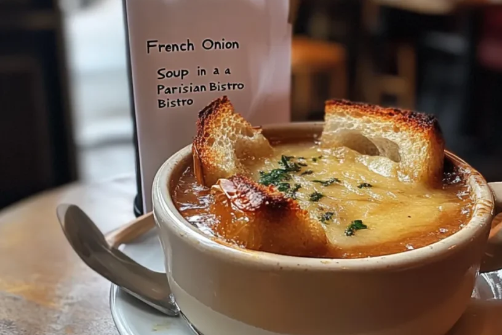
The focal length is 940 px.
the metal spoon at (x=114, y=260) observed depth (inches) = 15.9
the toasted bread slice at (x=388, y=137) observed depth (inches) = 17.1
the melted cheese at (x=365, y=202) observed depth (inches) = 15.5
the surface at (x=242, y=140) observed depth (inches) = 16.9
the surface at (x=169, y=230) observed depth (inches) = 14.2
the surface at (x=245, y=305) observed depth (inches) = 13.6
